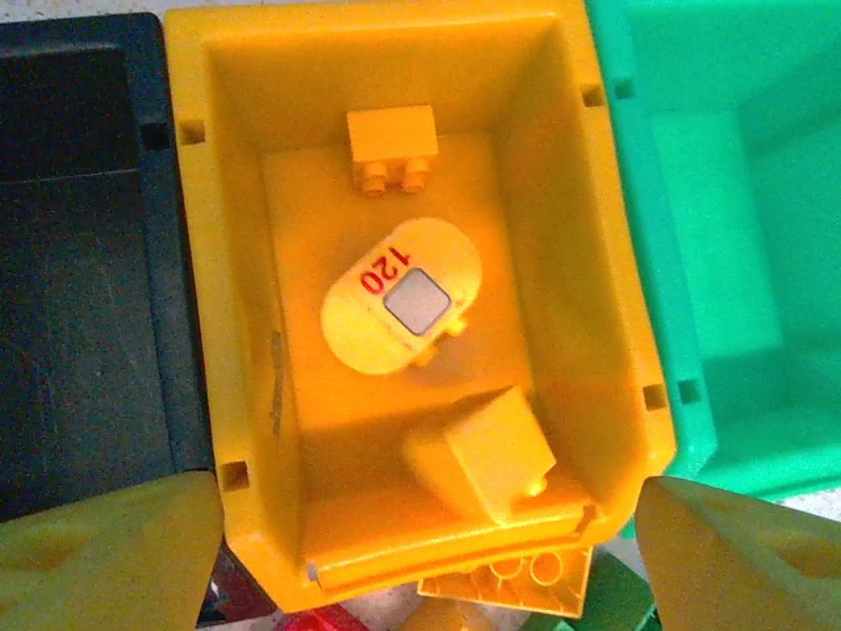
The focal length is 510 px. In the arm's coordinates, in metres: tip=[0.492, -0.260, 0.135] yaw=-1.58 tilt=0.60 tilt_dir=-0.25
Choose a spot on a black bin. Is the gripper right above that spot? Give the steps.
Black bin: pixel (79, 263)
Where the gripper would land: (384, 431)
Offset right in the image ≈ -0.120 m
Offset up in the image ≈ 0.065 m
Image right, in the arm's axes = (cos(yaw), sin(yaw)) = (cos(-1.58), sin(-1.58)) = (-0.009, -1.000)
Image up, in the arm's axes = (-sin(yaw), cos(yaw)) = (1.000, -0.009)
Move = offset right × image right + offset up × image up = -0.120 × (-0.009, -1.000) + 0.065 × (1.000, -0.009) = (0.066, 0.119) m
New position = tip + move = (0.492, -0.260) + (0.066, 0.119) = (0.558, -0.141) m
Distance to move = √(0.066² + 0.119²) = 0.136 m
Lined up (within 0.02 m)? 0.136 ≥ 0.02, so no
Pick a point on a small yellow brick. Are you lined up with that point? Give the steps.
Small yellow brick: pixel (390, 142)
Where the gripper would land: (384, 431)
Offset right in the image ≈ -0.001 m
Offset up in the image ≈ 0.106 m
Image right, in the arm's axes = (cos(yaw), sin(yaw)) = (cos(-1.58), sin(-1.58)) = (-0.009, -1.000)
Image up, in the arm's axes = (-sin(yaw), cos(yaw)) = (1.000, -0.009)
Move = offset right × image right + offset up × image up = -0.001 × (-0.009, -1.000) + 0.106 × (1.000, -0.009) = (0.106, 0.000) m
New position = tip + move = (0.492, -0.260) + (0.106, 0.000) = (0.598, -0.260) m
Distance to move = √(0.106² + 0.000²) = 0.106 m
Lined up (within 0.02 m)? 0.106 ≥ 0.02, so no
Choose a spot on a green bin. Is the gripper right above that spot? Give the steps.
Green bin: pixel (736, 197)
Where the gripper would land: (384, 431)
Offset right in the image ≈ 0.160 m
Offset up in the image ≈ 0.103 m
Image right, in the arm's axes = (cos(yaw), sin(yaw)) = (cos(-1.58), sin(-1.58)) = (-0.009, -1.000)
Image up, in the arm's axes = (-sin(yaw), cos(yaw)) = (1.000, -0.009)
Move = offset right × image right + offset up × image up = 0.160 × (-0.009, -1.000) + 0.103 × (1.000, -0.009) = (0.102, -0.161) m
New position = tip + move = (0.492, -0.260) + (0.102, -0.161) = (0.594, -0.421) m
Distance to move = √(0.102² + (-0.161)²) = 0.191 m
Lined up (within 0.02 m)? 0.191 ≥ 0.02, so no
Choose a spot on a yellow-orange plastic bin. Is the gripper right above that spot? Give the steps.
Yellow-orange plastic bin: pixel (237, 263)
Where the gripper would land: (384, 431)
Offset right in the image ≈ -0.045 m
Offset up in the image ≈ 0.053 m
Image right, in the arm's axes = (cos(yaw), sin(yaw)) = (cos(-1.58), sin(-1.58)) = (-0.009, -1.000)
Image up, in the arm's axes = (-sin(yaw), cos(yaw)) = (1.000, -0.009)
Move = offset right × image right + offset up × image up = -0.045 × (-0.009, -1.000) + 0.053 × (1.000, -0.009) = (0.053, 0.045) m
New position = tip + move = (0.492, -0.260) + (0.053, 0.045) = (0.545, -0.215) m
Distance to move = √(0.053² + 0.045²) = 0.070 m
Lined up (within 0.02 m)? 0.070 ≥ 0.02, so no
